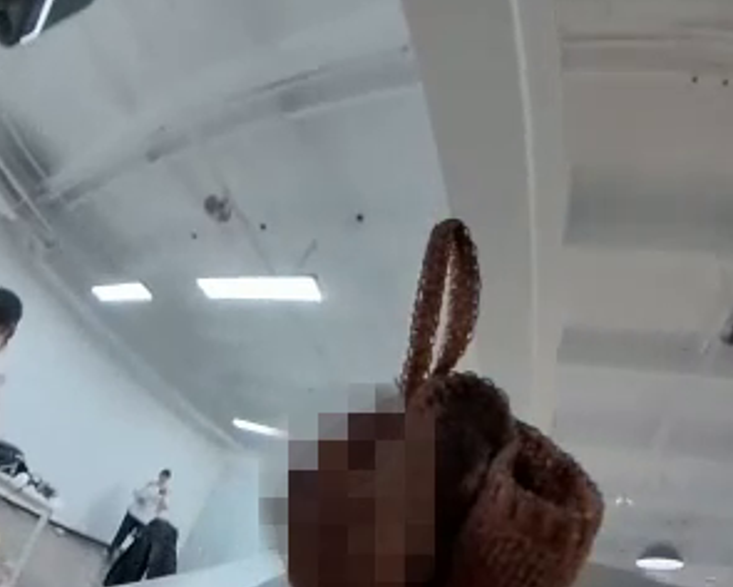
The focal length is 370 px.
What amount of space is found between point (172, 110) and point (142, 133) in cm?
52.1

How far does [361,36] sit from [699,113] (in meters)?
1.934

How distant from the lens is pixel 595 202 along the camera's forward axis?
231.3 cm

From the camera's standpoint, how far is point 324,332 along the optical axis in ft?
15.600

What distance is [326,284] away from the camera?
4100mm

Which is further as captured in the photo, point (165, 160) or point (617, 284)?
point (165, 160)

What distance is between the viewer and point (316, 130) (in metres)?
2.843

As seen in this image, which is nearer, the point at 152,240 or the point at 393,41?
the point at 393,41

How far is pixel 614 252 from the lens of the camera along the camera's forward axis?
2.478 metres

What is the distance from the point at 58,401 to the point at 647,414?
8.232 meters

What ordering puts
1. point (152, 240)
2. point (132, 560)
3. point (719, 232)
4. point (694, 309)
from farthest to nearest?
point (152, 240)
point (694, 309)
point (719, 232)
point (132, 560)

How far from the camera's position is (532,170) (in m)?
0.869

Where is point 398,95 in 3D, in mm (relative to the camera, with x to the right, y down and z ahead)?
(181, -1235, 2253)

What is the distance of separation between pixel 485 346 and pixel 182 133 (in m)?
3.079

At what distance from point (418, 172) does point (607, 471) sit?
4732mm

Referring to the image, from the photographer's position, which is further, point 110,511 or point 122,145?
point 110,511

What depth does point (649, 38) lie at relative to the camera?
1396 millimetres

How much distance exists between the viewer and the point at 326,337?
480.9 cm

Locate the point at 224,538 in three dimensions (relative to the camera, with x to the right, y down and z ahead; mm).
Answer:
(-2789, 4495, 6011)

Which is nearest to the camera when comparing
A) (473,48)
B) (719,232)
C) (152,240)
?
(473,48)

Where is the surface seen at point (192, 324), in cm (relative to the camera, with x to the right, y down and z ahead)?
(-285.6, 45.4, 594.8)

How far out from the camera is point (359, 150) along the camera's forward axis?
9.342 feet

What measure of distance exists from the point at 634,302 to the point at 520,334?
2.235 meters
